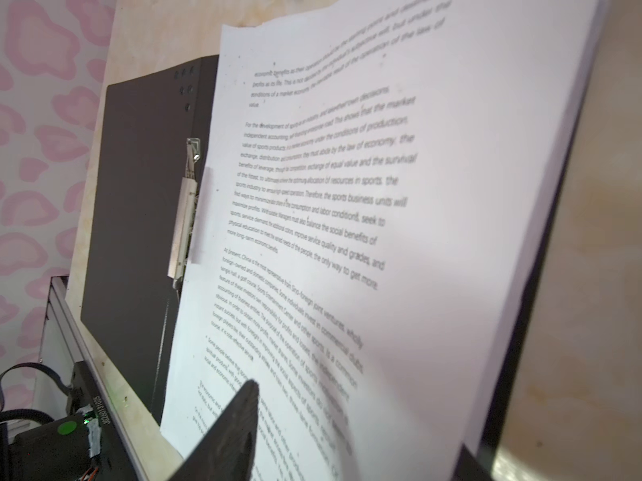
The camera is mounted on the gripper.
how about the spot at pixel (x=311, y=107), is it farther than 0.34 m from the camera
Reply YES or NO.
NO

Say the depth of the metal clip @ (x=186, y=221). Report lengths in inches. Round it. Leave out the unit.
8

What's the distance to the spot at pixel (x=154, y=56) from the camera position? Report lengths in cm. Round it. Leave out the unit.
30

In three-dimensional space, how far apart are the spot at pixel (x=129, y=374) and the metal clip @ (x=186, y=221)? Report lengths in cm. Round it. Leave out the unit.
20

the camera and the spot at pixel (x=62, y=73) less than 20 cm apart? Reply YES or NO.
NO

